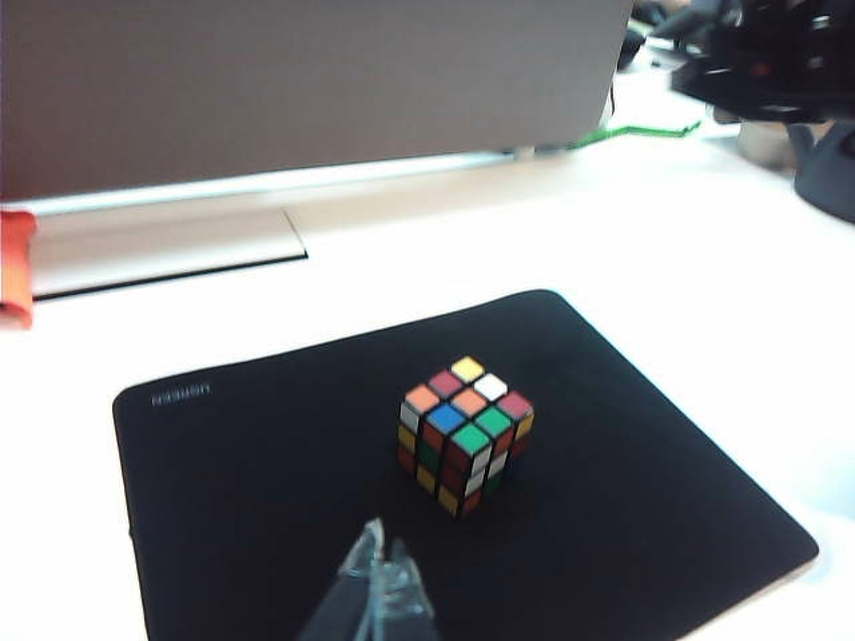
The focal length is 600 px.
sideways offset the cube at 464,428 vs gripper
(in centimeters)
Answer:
right by 2.1 cm
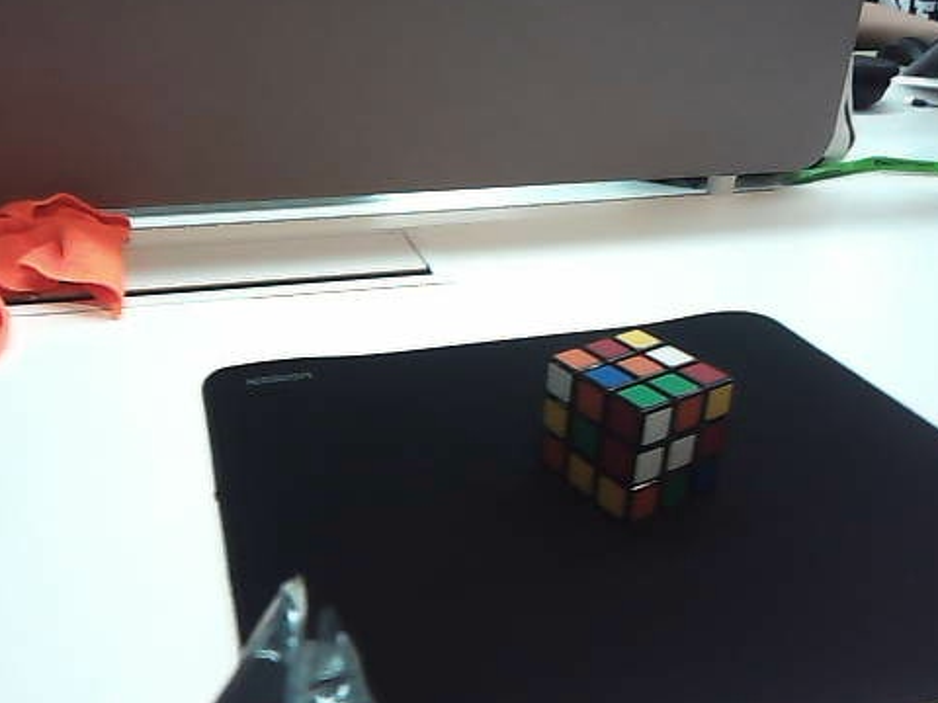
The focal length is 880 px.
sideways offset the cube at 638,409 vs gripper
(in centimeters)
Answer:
right by 10.8 cm
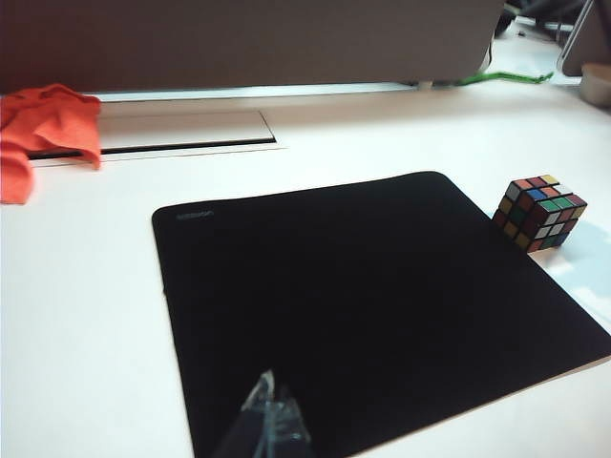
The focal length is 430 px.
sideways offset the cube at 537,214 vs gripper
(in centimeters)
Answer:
right by 23.4 cm
